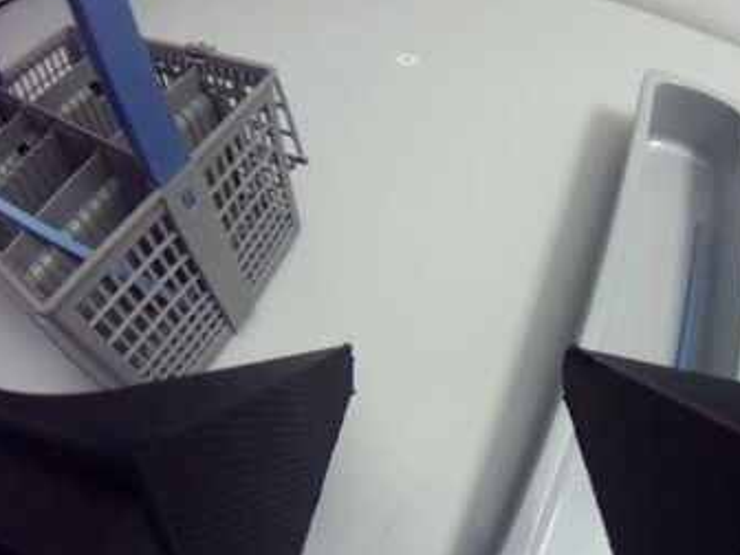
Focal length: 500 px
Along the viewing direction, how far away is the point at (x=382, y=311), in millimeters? 280 mm or so.
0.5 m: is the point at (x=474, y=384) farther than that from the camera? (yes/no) no
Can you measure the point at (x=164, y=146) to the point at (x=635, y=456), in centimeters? Straight line: 17.4 cm.
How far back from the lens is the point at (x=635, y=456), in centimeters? Roughly 7.4 cm from the viewpoint.
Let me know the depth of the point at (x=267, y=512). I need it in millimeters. It's 75 mm away.
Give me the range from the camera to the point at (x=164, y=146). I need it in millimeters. I'd say 170 mm.
